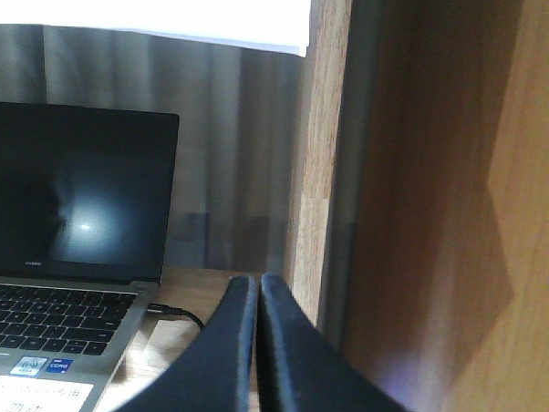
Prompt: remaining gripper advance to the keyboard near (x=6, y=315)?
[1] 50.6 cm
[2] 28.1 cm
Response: 2

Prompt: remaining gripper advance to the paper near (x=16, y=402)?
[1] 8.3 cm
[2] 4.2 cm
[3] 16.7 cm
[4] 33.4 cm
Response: 3

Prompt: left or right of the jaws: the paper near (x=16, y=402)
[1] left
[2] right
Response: 1

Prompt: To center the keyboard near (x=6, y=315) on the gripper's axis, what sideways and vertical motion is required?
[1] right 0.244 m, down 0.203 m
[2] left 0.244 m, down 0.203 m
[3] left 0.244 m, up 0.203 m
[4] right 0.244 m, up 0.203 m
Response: 2

